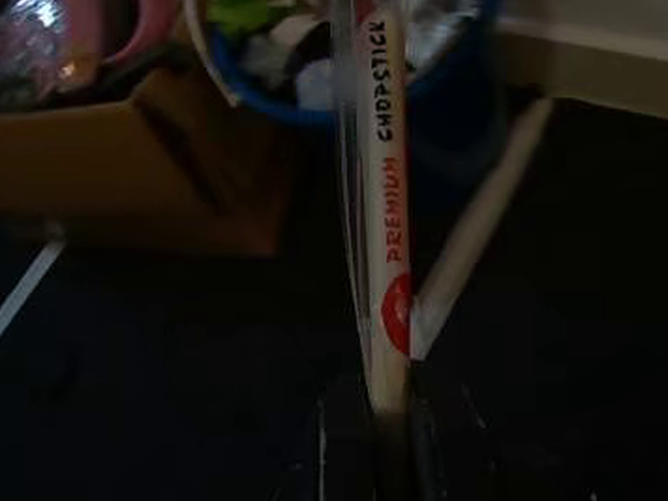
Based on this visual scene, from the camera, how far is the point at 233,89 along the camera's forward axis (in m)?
0.738

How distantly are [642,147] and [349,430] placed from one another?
847mm

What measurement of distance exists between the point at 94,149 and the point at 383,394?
770 millimetres

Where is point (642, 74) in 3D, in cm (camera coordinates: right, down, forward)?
(32.9, -18.8, 82.4)

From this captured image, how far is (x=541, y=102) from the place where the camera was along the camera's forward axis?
92.6cm

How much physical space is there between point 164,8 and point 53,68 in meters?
0.129

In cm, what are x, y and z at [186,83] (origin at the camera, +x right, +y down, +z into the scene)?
(-14.6, -16.5, 76.1)

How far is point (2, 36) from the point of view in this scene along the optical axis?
2.770 feet

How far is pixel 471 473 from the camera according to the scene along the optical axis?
75mm

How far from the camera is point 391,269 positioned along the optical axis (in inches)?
3.67

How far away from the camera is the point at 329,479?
0.074m

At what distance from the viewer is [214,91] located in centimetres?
78.8

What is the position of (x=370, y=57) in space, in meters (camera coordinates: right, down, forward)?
(0.005, -0.025, 0.101)

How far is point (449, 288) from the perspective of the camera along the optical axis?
0.858m

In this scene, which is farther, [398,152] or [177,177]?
[177,177]

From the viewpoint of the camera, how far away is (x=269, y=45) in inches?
30.03

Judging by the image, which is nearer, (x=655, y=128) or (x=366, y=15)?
(x=366, y=15)

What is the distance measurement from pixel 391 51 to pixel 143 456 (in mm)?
893

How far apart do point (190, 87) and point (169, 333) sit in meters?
0.357

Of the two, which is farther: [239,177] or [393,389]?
[239,177]

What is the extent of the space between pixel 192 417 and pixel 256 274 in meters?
0.194
